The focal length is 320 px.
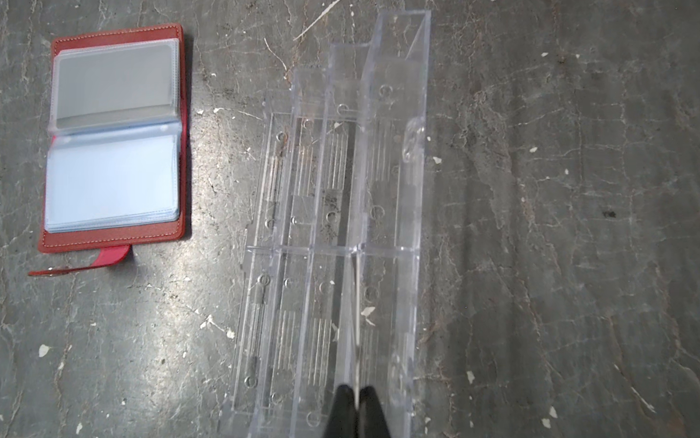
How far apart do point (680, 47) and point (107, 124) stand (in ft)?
1.40

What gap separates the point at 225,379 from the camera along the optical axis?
0.22 meters

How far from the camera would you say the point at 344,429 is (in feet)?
0.24

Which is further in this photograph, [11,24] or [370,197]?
[11,24]

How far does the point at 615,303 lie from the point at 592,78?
0.15 m

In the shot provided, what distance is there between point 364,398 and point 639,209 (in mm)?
240

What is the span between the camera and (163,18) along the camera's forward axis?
268 mm

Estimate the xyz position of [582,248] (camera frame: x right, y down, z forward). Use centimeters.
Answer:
(15.8, 1.9, 21.6)

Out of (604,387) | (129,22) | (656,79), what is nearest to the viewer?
(604,387)

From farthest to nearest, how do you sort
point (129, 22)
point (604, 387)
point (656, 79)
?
point (129, 22) → point (656, 79) → point (604, 387)

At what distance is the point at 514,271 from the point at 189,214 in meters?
0.23

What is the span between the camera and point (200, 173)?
0.24 metres

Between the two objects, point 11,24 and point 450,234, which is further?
point 11,24

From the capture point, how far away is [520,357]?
207mm

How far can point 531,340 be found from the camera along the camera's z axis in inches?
8.21

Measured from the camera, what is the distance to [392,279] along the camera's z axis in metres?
0.22

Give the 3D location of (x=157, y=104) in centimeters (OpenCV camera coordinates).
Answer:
(-14.2, -7.9, 24.1)

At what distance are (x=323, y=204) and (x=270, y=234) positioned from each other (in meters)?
0.04

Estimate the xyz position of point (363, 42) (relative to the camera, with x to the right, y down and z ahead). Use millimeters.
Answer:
(10, -129, 252)

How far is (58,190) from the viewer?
23.6 centimetres

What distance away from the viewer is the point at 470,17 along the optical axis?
0.25 meters

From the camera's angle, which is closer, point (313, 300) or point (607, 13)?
point (313, 300)

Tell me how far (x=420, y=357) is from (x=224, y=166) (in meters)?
0.19
